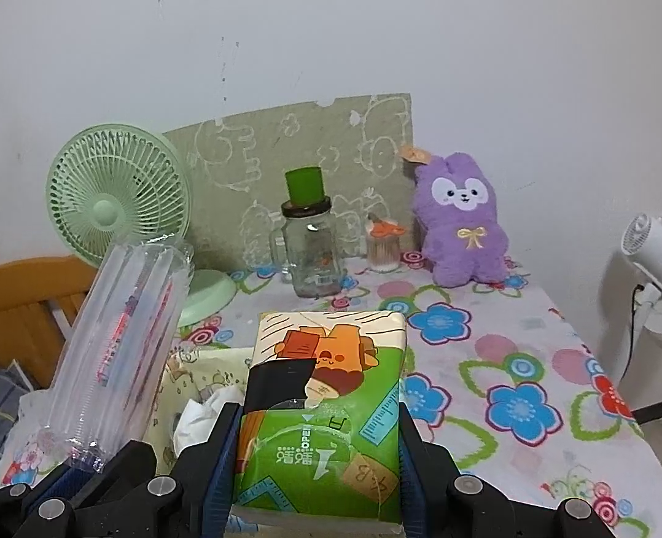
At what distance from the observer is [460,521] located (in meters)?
0.064

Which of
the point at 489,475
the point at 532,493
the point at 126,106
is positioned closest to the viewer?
the point at 532,493

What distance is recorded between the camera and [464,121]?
23.05 inches

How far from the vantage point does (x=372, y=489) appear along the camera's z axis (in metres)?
0.084

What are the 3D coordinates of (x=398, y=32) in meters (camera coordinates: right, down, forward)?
(0.112, -0.389, 0.525)

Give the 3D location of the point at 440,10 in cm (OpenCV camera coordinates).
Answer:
(18.2, -43.4, 50.3)

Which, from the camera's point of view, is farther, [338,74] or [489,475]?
[338,74]

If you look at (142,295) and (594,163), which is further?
(594,163)

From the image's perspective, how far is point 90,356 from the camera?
0.111 metres

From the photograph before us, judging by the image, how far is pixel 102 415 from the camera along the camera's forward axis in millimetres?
104

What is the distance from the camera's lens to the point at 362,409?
98 millimetres

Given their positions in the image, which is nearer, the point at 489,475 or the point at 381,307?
the point at 489,475

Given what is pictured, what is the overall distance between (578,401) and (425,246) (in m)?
0.324

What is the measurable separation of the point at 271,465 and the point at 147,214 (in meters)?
0.421

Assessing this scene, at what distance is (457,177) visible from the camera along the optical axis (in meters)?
0.563

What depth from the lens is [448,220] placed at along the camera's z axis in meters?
0.537

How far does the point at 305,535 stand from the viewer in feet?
0.542

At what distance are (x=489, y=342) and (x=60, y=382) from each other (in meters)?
0.424

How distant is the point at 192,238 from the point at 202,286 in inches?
4.85

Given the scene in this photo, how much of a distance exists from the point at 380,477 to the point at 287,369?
4.3cm

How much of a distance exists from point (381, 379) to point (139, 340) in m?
0.088

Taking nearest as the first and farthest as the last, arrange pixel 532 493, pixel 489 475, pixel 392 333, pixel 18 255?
pixel 392 333 < pixel 532 493 < pixel 489 475 < pixel 18 255

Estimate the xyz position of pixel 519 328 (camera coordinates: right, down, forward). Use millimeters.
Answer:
(237, 68, 430)
